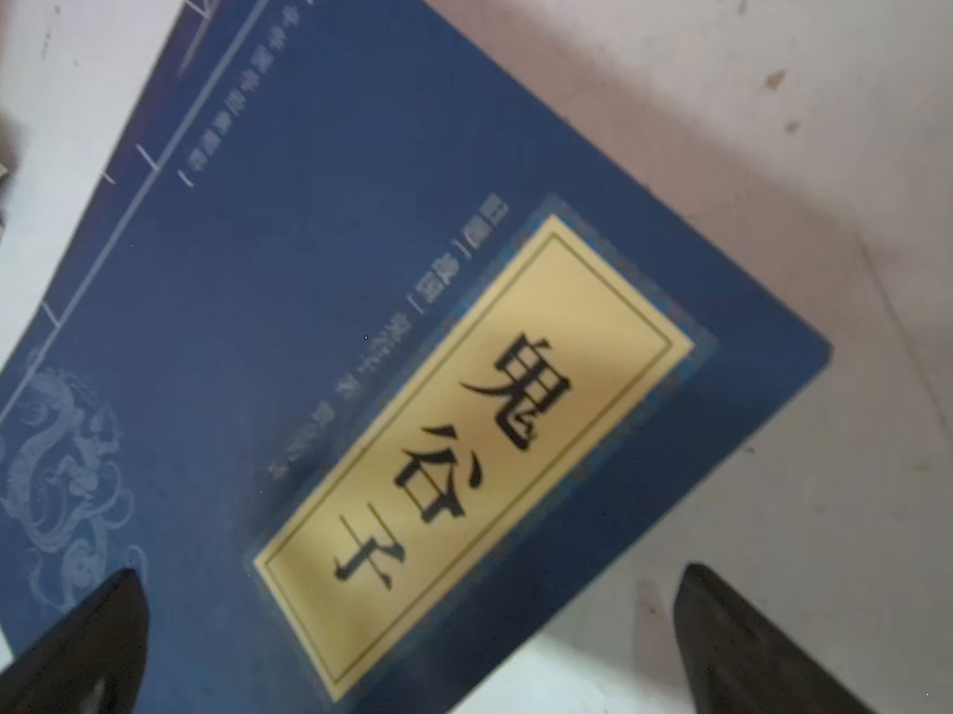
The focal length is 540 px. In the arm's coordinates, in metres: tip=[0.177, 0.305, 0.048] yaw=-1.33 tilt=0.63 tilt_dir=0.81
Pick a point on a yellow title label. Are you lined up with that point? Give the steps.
Yellow title label: at (473, 451)
Spot straight below the gripper: (440, 569)
Gap right in the image ≈ 0.006 m
Gap up in the image ≈ 0.022 m
Image right, in the arm's axes = (cos(yaw), sin(yaw)) = (cos(-1.33), sin(-1.33)) = (0.238, -0.971)
Image up, in the arm's axes = (-sin(yaw), cos(yaw)) = (0.971, 0.238)
Move = gap right * image right + gap up * image up = 0.006 * (0.238, -0.971) + 0.022 * (0.971, 0.238) = (0.023, -0.001) m
Target = tip + move = (0.177, 0.305) + (0.023, -0.001) = (0.200, 0.304) m
Distance to move = sqrt(0.023^2 + (-0.001)^2) = 0.023 m
Lined up (within 0.02 m)? 0.023 >= 0.02, so no
